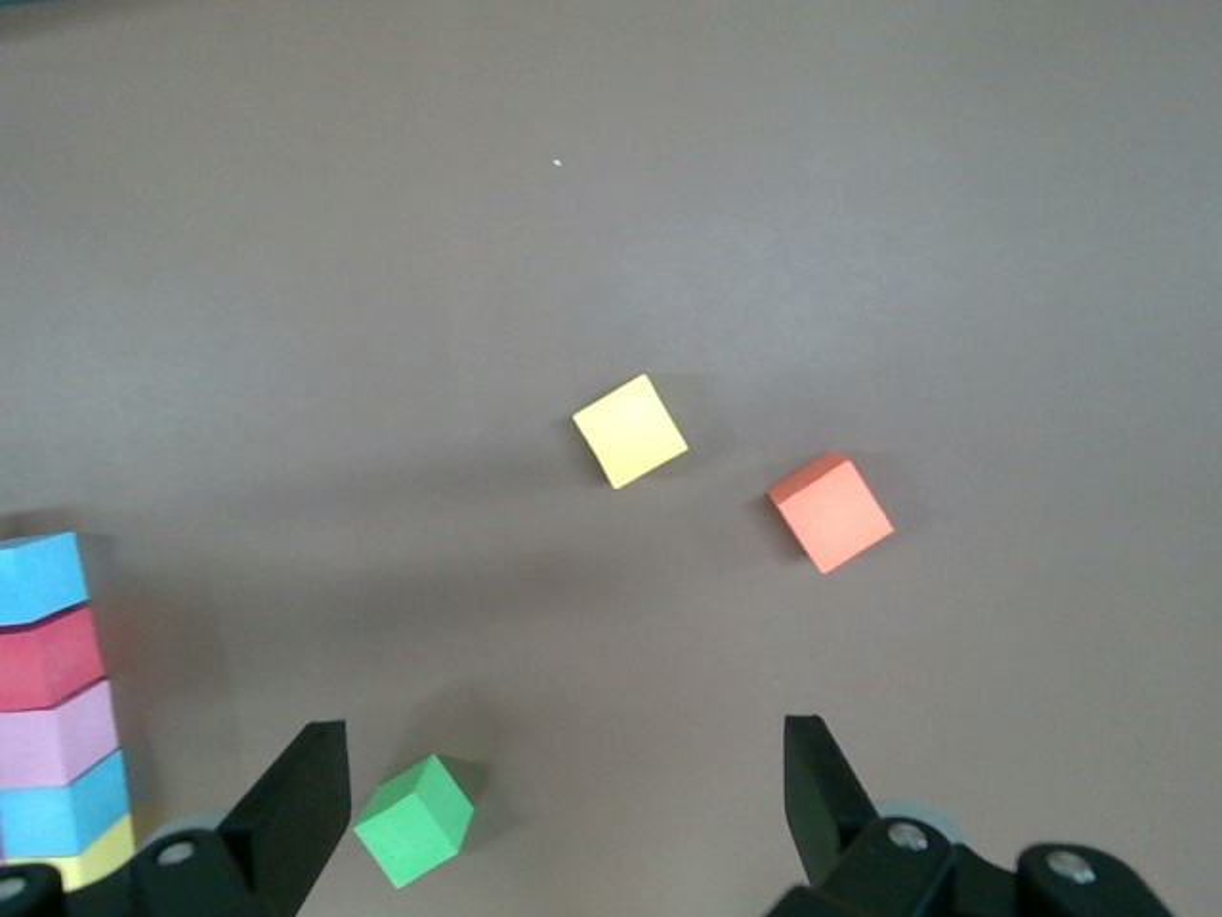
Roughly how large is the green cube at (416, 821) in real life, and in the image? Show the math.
Real size ≈ 7.7 cm
Edge pixels: (388, 784), (445, 860)
Size in the image = √((445 - 388)² + (860 - 784)²) = 95 px
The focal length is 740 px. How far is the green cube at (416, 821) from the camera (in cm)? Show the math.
Distance = focal length · real size / size in the image = 740 · 7.7 / 95 = 60.0 cm
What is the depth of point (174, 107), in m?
0.576
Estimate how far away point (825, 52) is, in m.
0.550
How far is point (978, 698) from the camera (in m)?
0.606
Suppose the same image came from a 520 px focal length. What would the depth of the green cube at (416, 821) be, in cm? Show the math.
Distance = focal length · real size / size in the image = 520 · 7.7 / 95 = 42.1 cm
